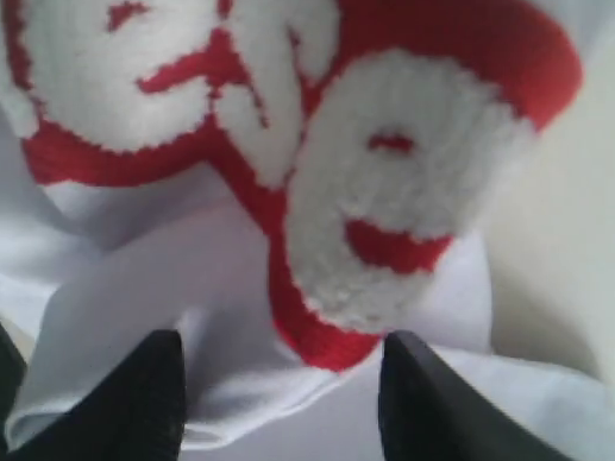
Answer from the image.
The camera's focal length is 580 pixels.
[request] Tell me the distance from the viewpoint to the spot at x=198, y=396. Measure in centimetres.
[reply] Close to 13.0 centimetres.
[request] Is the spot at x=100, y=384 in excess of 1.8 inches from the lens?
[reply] yep
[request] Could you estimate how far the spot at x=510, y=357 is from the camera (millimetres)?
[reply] The depth is 209 millimetres.
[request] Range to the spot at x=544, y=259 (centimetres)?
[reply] Depth: 19.3 centimetres.
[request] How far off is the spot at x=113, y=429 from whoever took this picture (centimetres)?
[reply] Estimated at 7.9 centimetres.
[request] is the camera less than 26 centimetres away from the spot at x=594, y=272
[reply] yep
